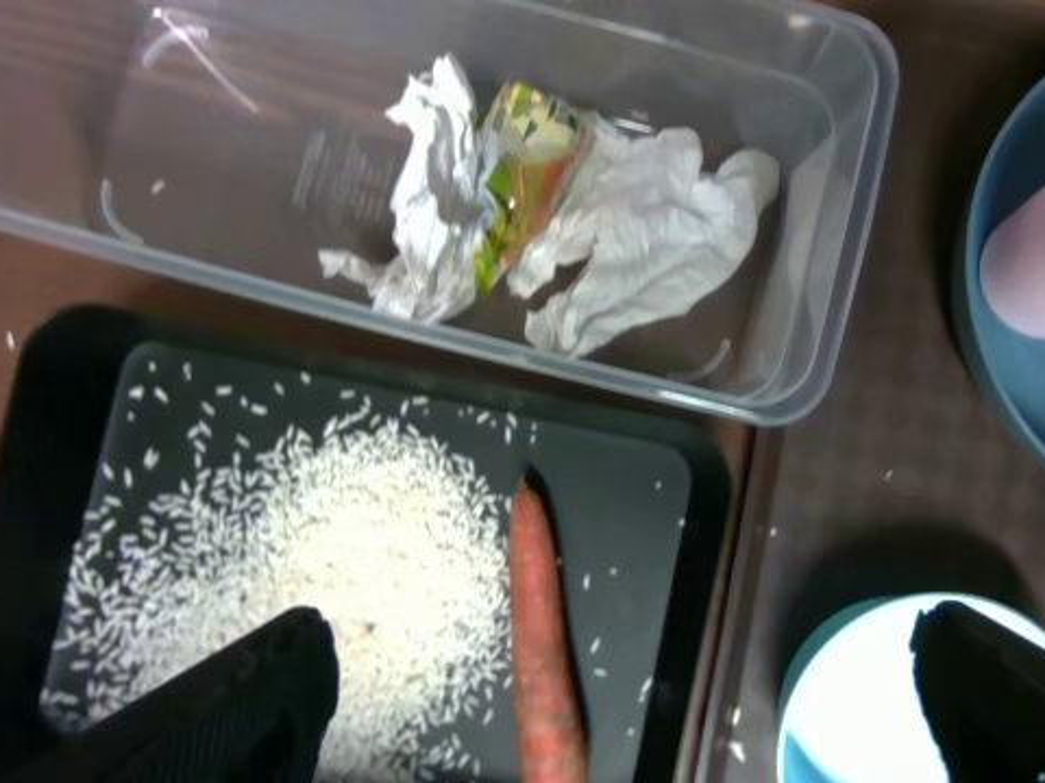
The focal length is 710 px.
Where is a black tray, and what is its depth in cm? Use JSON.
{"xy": [94, 346], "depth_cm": 28.3}
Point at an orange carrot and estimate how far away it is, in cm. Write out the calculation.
Position in the image: (543, 684)
Endpoints: (511, 635), (565, 630)
Apparent span = √((565 - 511)² + (635 - 630)²) = 54 px
Real span ≈ 2.1 cm
Distance from the camera = focal length · real span / apparent span = 710 · 2.1 / 54 = 27.6 cm
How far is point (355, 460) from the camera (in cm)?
29.9
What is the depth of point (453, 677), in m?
0.295
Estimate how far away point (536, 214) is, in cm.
26.2
